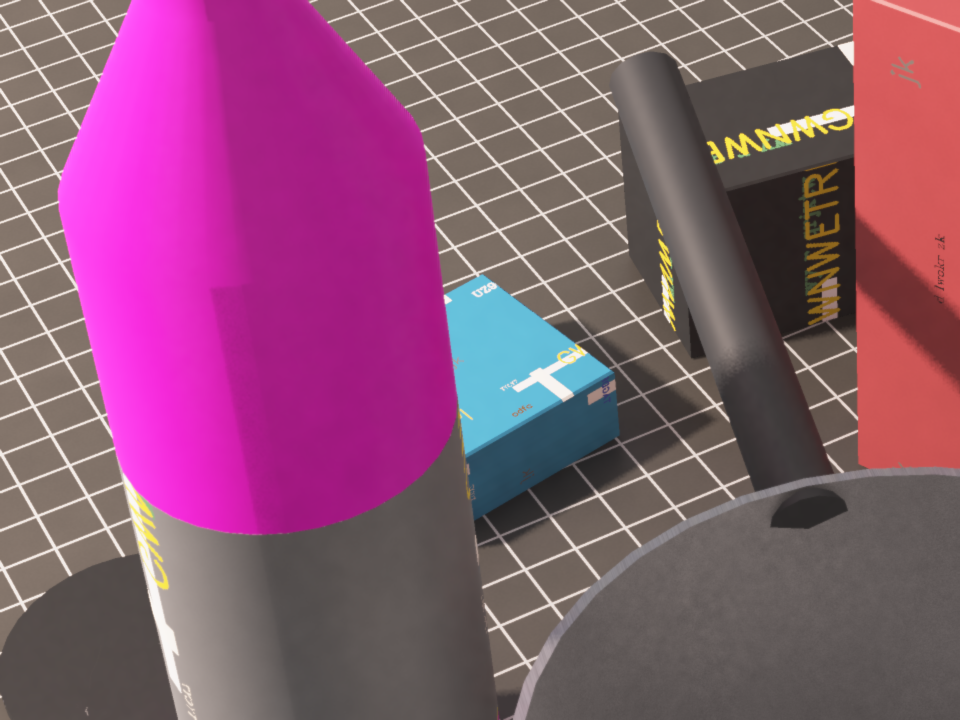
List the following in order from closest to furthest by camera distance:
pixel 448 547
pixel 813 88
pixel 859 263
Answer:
1. pixel 448 547
2. pixel 859 263
3. pixel 813 88

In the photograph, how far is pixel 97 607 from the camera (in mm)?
902

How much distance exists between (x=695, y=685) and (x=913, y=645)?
6.3 centimetres

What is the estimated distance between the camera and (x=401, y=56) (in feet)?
3.714

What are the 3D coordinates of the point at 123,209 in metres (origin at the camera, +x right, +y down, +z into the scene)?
(-0.081, -0.034, 0.653)

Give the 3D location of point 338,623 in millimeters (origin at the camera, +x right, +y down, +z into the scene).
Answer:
(-36, 66, 719)

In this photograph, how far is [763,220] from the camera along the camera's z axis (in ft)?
3.103

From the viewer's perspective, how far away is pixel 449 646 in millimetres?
749

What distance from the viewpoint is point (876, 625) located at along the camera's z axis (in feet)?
2.577

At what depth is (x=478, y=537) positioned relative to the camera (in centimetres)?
91.6

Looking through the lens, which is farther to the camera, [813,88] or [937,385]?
[813,88]

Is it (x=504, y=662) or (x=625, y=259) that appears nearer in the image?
(x=504, y=662)

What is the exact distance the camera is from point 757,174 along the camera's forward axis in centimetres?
93.8

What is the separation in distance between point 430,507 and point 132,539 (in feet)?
0.776

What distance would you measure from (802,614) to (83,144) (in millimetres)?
243

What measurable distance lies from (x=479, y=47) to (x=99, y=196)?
1.604 feet

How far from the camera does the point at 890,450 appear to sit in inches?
35.83

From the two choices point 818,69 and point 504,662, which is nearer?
point 504,662

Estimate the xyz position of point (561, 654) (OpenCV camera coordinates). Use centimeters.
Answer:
(2.0, 7.4, 72.0)

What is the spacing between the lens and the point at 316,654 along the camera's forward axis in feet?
2.378

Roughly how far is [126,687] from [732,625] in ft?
0.673

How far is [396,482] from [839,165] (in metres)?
0.292

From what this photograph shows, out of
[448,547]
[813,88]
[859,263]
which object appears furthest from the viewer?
[813,88]
